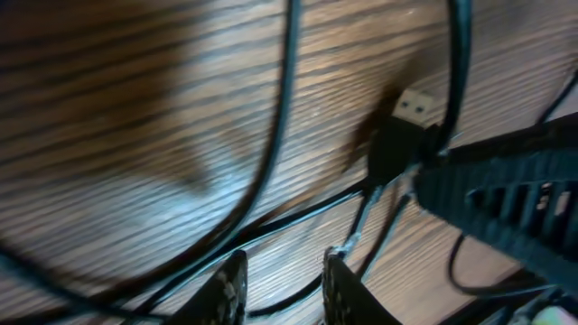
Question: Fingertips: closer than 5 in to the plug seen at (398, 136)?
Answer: Yes

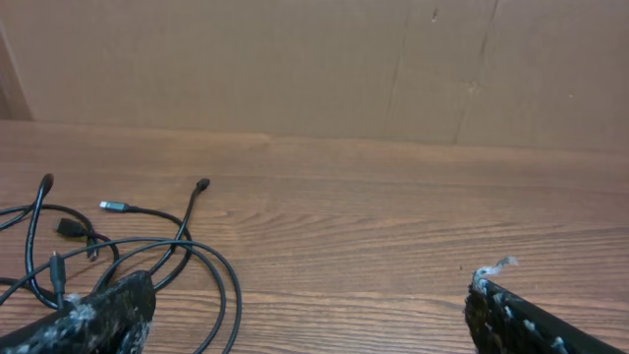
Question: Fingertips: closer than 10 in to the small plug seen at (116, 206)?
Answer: No

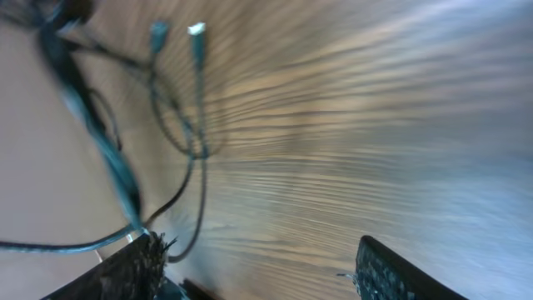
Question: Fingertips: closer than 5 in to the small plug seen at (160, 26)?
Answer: No

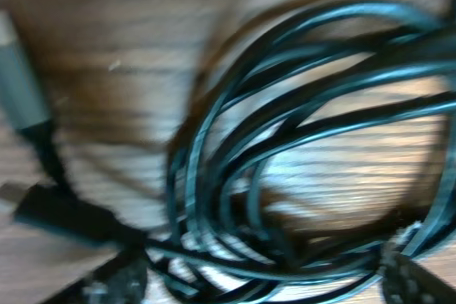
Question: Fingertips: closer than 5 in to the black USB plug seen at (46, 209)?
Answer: Yes

